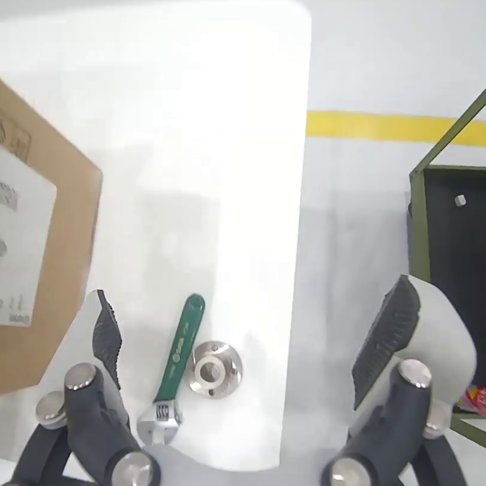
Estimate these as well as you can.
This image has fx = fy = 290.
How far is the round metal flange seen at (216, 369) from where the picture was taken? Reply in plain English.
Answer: The round metal flange seen at (216, 369) appears at a camera distance of 28.8 cm.
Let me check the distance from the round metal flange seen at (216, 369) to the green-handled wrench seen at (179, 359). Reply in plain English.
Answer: Taking depth into account, the round metal flange seen at (216, 369) and the green-handled wrench seen at (179, 359) are 3.9 cm apart.
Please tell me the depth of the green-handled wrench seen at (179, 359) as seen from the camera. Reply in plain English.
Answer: The green-handled wrench seen at (179, 359) has a depth from the camera of 28.6 cm.
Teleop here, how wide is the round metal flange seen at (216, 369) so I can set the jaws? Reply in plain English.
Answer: Width-wise, the round metal flange seen at (216, 369) comes in at 5.6 cm.
